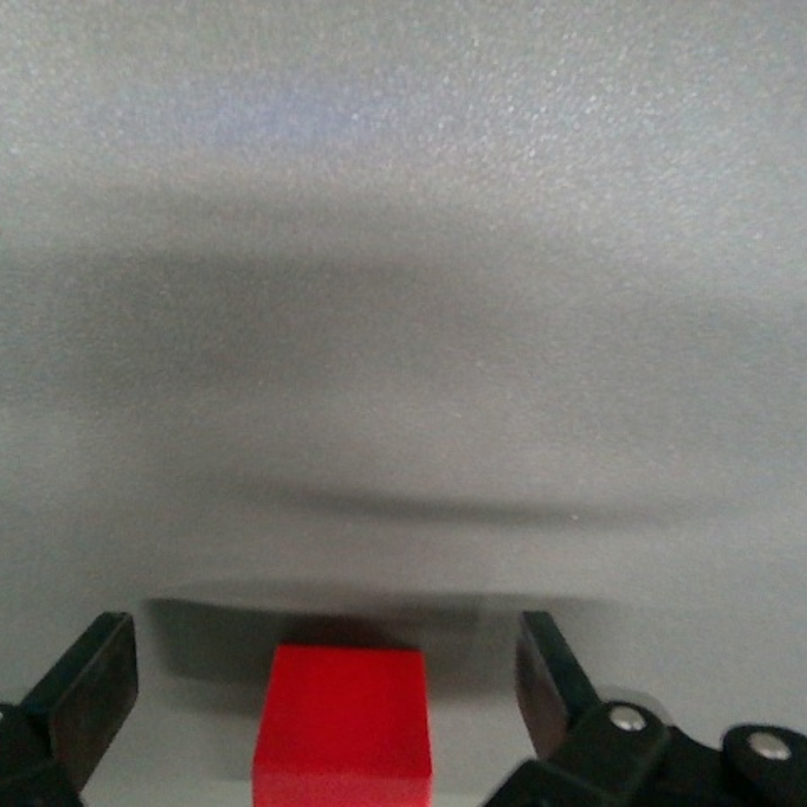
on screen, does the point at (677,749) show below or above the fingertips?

The point at (677,749) appears below the fingertips in the frame.

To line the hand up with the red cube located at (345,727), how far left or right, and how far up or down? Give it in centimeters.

Approximately 0.8 cm right and 0.1 cm down.

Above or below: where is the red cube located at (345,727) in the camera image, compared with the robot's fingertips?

In the camera image, the red cube located at (345,727) is below the robot's fingertips.

